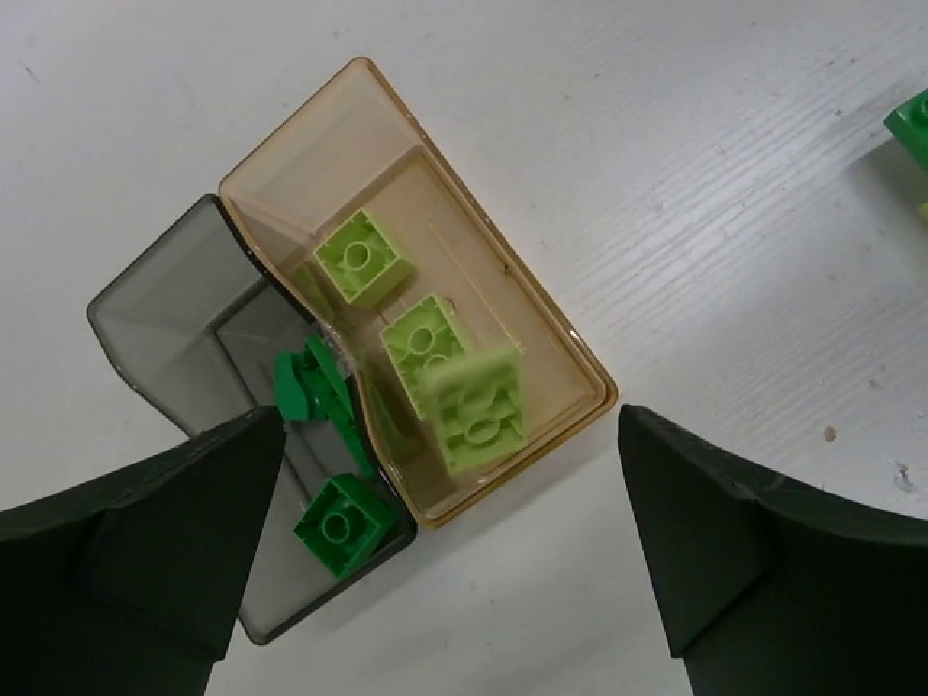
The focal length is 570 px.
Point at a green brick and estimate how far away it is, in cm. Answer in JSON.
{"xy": [358, 257], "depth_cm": 25.6}
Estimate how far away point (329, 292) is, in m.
0.249
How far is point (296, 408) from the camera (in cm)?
26.0
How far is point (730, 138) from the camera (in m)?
0.231
